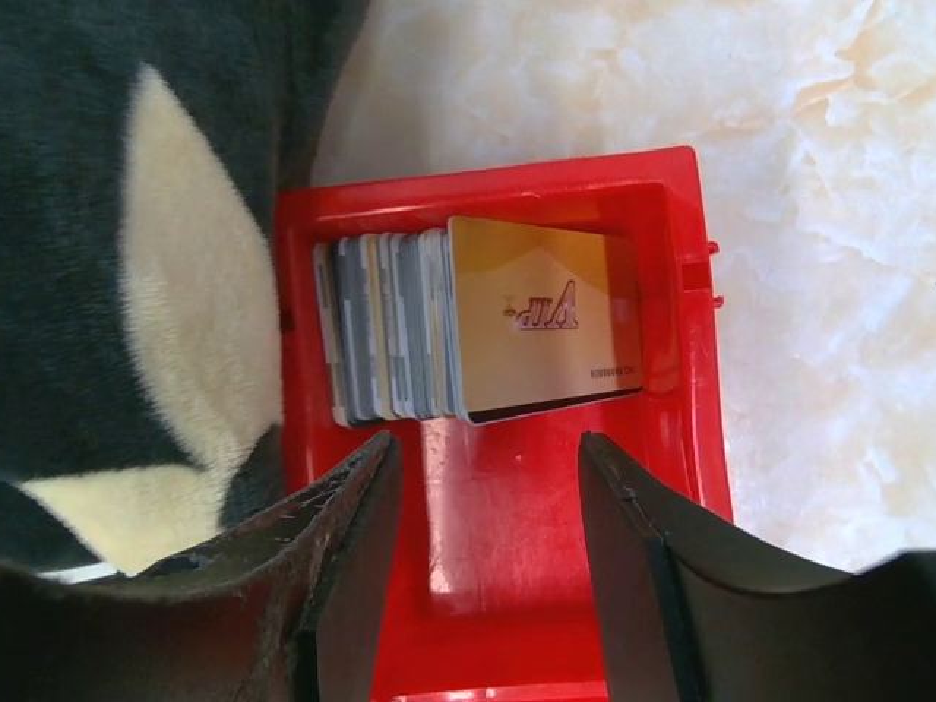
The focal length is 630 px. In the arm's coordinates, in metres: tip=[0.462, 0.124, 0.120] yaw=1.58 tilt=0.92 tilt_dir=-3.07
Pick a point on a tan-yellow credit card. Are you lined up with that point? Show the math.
Tan-yellow credit card: pixel (546, 291)
Spot straight below the gripper: (506, 430)
Error right in the image ~ 0.012 m
Error up in the image ~ 0.042 m
Image right, in the arm's axes = (cos(yaw), sin(yaw)) = (cos(1.58), sin(1.58)) = (-0.009, 1.000)
Image up, in the arm's axes = (-sin(yaw), cos(yaw)) = (-1.000, -0.009)
Move = error right * image right + error up * image up = 0.012 * (-0.009, 1.000) + 0.042 * (-1.000, -0.009) = (-0.042, 0.012) m
Goal = tip + move = (0.462, 0.124) + (-0.042, 0.012) = (0.420, 0.136) m
Length of the move = sqrt((-0.042)**2 + 0.012**2) = 0.044 m
Lined up (within 0.02 m)? 0.044 >= 0.02, so no
